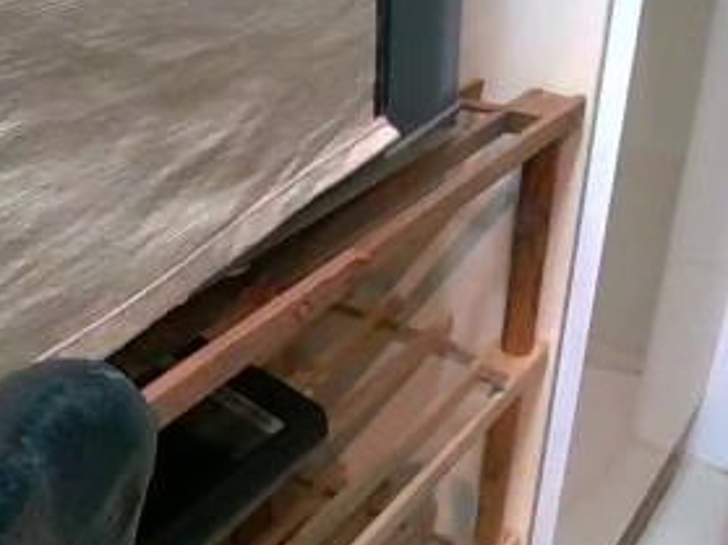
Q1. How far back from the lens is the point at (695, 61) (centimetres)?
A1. 71.8 centimetres

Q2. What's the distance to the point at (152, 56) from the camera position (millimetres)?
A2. 321 millimetres

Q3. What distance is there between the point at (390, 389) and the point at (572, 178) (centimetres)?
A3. 18.1 centimetres

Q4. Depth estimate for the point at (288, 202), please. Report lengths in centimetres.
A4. 40.2 centimetres

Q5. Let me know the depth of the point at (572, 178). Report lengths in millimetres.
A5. 650 millimetres

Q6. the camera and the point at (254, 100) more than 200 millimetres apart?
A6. Yes

